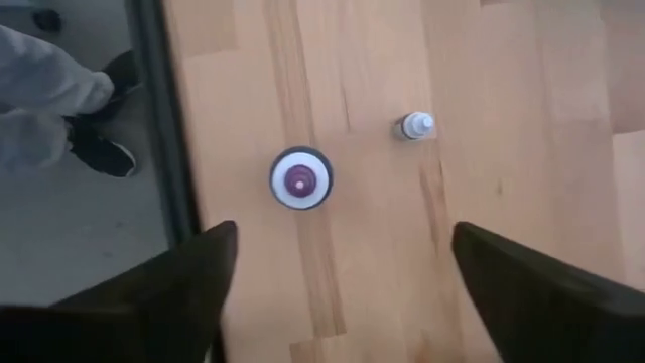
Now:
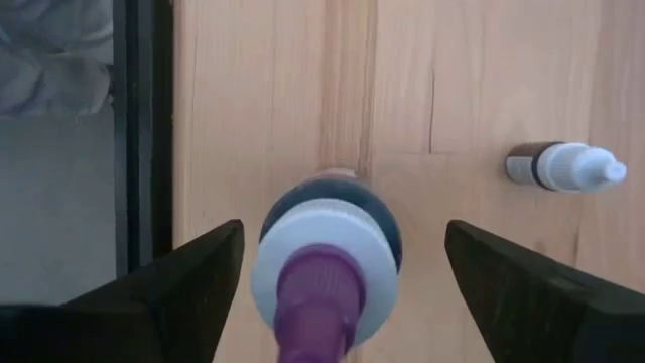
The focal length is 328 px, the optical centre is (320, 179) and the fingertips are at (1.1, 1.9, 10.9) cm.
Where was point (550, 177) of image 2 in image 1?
[409, 132]
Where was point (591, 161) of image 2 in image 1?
[418, 120]
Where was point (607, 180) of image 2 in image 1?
[428, 128]
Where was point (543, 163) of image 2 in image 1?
[404, 126]
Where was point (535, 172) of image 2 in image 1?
[403, 131]
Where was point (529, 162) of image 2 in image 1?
[400, 126]
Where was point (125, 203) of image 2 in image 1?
[167, 197]
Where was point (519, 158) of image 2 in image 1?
[397, 125]
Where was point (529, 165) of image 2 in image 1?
[400, 128]
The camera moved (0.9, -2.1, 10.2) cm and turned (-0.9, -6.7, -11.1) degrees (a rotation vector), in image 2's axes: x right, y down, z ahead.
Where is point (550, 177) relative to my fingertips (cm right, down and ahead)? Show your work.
In image 1: (409, 132)
Lens distortion: small
With the camera's turn undone = (409, 132) rotated by (0.9, 6.7, 11.1) degrees = (460, 147)
Disparity in x = 460 − 550 = -90 px
Pixels from centre = 460 − 320 = 140 px
Depth = (focal length × move right − pixels from centre × move ahead) ÷ disparity = (328 × 0.9 − 140 × 10.2) ÷ (-90) = (295.2 − 1428) ÷ (-90) = -1132.8 ÷ (-90) = 12.6 cm
Right of the camera = (x − centre x) × depth ÷ focal length = (550 − 320) × 12.6 ÷ 328 = 8.8 cm
Down from the camera = (y − centre y) × depth ÷ focal length = (177 − 179) × 12.6 ÷ 328 = -0.1 cm
From the fingertips = (right, down, depth) − fingertips = (8.8, -0.1, 12.6) − (1.1, 1.9, 10.9) = (7.7, -2.0, 1.7) cm
Would closing now pinch that exact spot? no
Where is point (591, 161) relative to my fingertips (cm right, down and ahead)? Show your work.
In image 1: (418, 120)
Lens distortion: small
With the camera's turn undone = (418, 120) rotated by (0.9, 6.7, 11.1) degrees = (472, 137)
Disparity in x = 472 − 591 = -119 px
Pixels from centre = 472 − 320 = 152 px
Depth = (focal length × move right − pixels from centre × move ahead) ÷ disparity = (328 × 0.9 − 152 × 10.2) ÷ (-119) = (295.2 − 1550.4) ÷ (-119) = -1255.2 ÷ (-119) = 10.5 cm
Right of the camera = (x − centre x) × depth ÷ focal length = (591 − 320) × 10.5 ÷ 328 = 8.7 cm
Down from the camera = (y − centre y) × depth ÷ focal length = (161 − 179) × 10.5 ÷ 328 = -0.6 cm
From the fingertips = (right, down, depth) − fingertips = (8.7, -0.6, 10.5) − (1.1, 1.9, 10.9) = (7.6, -2.5, -0.4) cm
Would closing now pinch that exact spot? no
